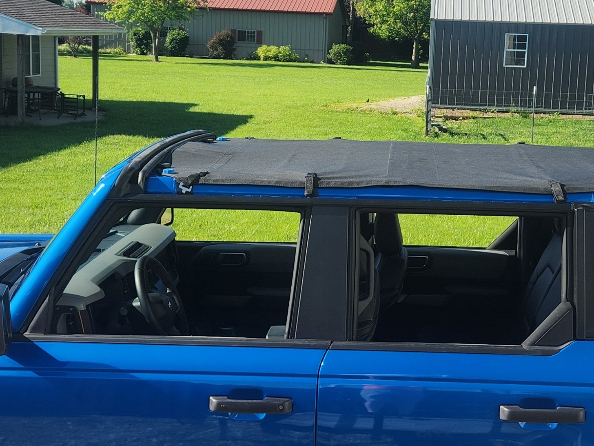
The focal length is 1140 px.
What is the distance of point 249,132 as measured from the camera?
24519mm

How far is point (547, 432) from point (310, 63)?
202 feet

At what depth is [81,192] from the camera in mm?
16902

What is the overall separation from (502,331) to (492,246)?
2.08 ft

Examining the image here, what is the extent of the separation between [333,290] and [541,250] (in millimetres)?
1228

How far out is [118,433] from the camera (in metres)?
3.55

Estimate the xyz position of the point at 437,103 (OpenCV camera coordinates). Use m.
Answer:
(3.84, -3.25, 31.56)

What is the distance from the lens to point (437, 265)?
5.11 meters

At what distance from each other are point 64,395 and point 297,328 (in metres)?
0.77

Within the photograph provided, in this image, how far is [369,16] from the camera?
67.5m

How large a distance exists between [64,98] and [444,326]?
2619 centimetres

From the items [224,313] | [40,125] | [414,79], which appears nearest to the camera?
[224,313]

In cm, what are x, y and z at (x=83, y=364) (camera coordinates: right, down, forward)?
(-67, 45, 357)

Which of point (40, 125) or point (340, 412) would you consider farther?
point (40, 125)

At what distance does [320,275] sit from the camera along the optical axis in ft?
12.1

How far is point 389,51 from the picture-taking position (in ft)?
239

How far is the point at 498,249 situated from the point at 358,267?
1533 mm

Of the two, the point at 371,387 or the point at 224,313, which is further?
the point at 224,313

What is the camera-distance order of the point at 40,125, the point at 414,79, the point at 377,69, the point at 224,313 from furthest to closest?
the point at 377,69 → the point at 414,79 → the point at 40,125 → the point at 224,313

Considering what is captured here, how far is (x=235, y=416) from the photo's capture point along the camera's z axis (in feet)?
11.5

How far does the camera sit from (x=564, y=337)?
356cm

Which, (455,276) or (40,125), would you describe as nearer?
(455,276)

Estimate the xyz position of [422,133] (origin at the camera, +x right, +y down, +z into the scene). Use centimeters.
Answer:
(288, -204, 2643)
